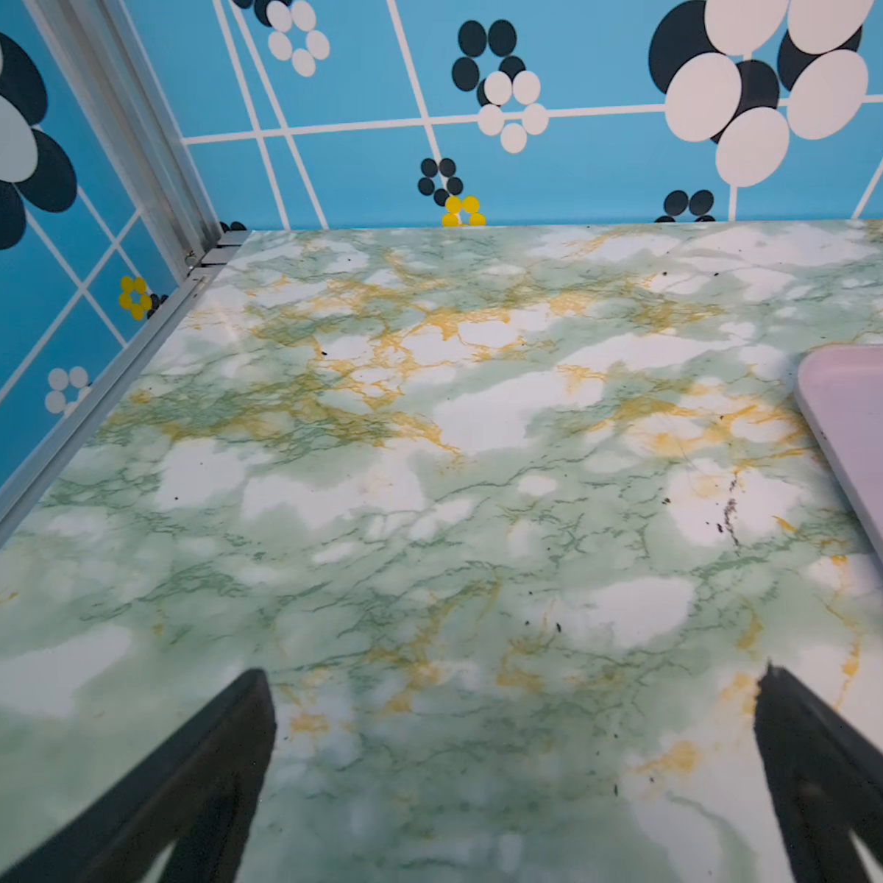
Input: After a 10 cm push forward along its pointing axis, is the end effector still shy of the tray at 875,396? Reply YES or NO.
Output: YES
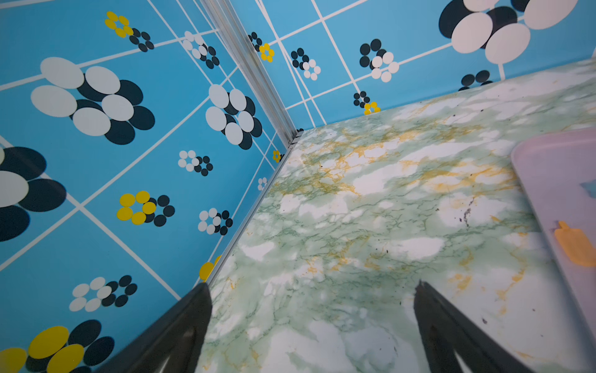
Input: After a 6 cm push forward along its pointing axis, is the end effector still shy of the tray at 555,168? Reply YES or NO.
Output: YES
